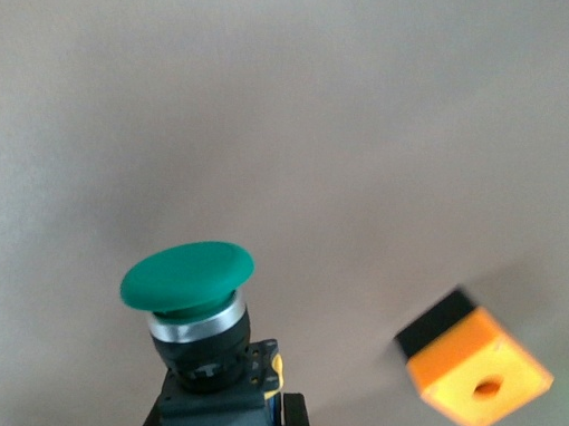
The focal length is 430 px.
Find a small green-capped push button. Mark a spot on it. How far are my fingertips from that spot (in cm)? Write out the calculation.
Where the fingertips would meet: at (229, 415), depth ~ 16.4 cm
Small green-capped push button: at (184, 281), depth ~ 12.4 cm
Ahead = object depth - fingertip depth = 12.4 - 16.4 = -4.0 cm
Right of the fingertips ~ -1.0 cm
Down from the fingertips ~ -5.3 cm
Straight-line distance = sqrt(ahead**2 + right**2 + down**2) = sqrt((-4.0)**2 + (-1.0)**2 + (-5.3)**2) = 6.7 cm
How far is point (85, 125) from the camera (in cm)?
26.8
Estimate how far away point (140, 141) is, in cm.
27.6
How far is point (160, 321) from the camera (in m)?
0.124
